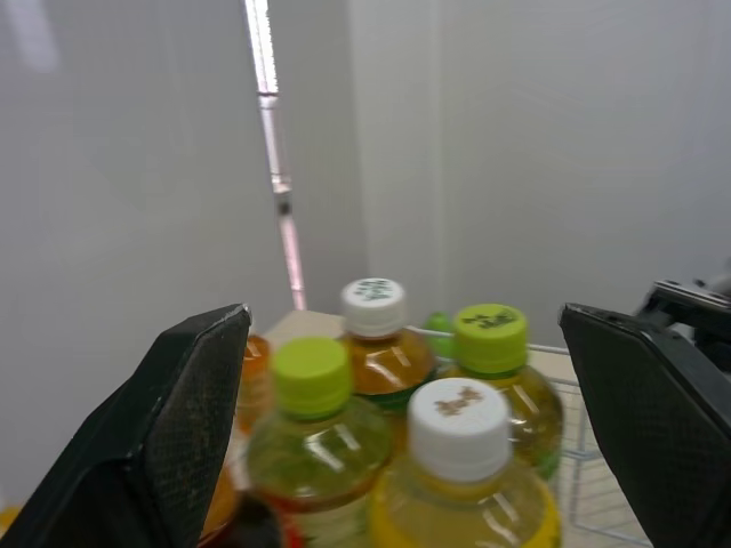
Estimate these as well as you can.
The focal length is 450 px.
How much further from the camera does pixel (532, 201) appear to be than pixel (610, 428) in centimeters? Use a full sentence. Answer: Subtracting the depth of pixel (610, 428) from that of pixel (532, 201) gives 75.0cm.
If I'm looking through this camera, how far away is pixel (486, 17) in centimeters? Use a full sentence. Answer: Judging by eye, pixel (486, 17) is 78.6cm from the camera.
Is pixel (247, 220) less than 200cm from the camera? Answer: Yep
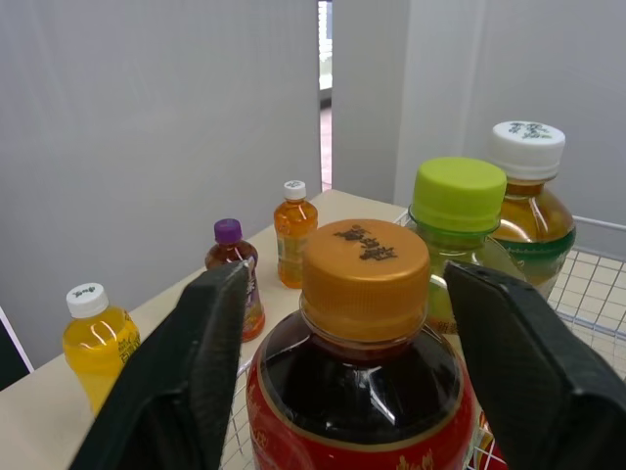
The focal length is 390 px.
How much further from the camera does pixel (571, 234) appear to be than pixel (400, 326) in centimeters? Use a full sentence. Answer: Subtracting the depth of pixel (400, 326) from that of pixel (571, 234) gives 9.8cm.
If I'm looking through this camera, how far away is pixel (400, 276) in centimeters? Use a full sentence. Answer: Judging by eye, pixel (400, 276) is 7.8cm from the camera.
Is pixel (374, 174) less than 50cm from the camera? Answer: Nope
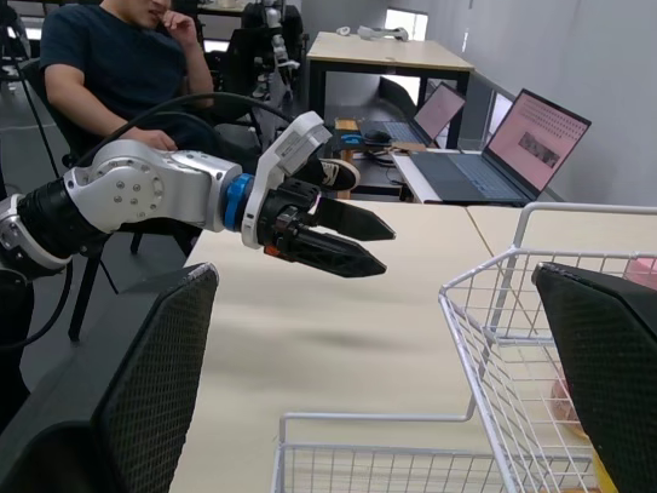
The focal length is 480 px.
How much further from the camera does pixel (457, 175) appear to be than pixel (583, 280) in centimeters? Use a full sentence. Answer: Subtracting the depth of pixel (583, 280) from that of pixel (457, 175) gives 104.4cm.
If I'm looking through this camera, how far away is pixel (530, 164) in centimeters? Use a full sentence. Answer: Judging by eye, pixel (530, 164) is 105.1cm from the camera.
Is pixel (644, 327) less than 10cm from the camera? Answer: Yep
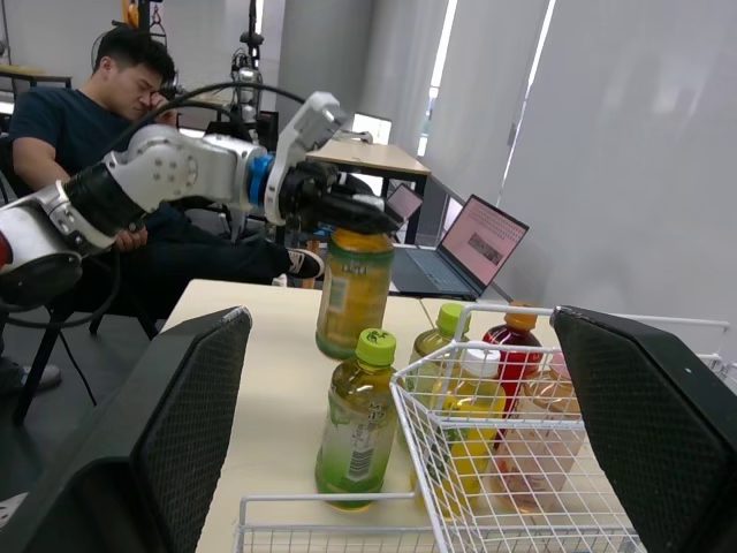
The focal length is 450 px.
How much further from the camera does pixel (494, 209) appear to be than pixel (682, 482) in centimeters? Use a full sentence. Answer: Subtracting the depth of pixel (682, 482) from that of pixel (494, 209) gives 109.4cm.
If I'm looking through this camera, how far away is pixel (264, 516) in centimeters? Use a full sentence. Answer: Judging by eye, pixel (264, 516) is 36.0cm from the camera.
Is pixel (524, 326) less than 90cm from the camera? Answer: Yep
